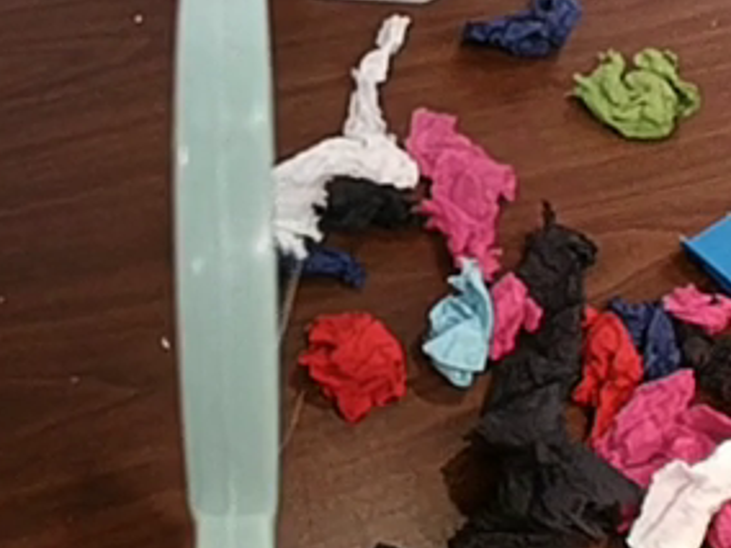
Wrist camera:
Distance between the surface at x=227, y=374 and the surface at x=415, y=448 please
24.9 cm
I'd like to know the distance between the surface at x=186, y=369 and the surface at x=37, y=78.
36.9 cm
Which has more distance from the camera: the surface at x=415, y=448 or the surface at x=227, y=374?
the surface at x=415, y=448
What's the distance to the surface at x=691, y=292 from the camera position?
36.1 cm
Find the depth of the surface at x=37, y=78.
40.6 cm
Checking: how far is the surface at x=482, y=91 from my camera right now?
44.4 cm
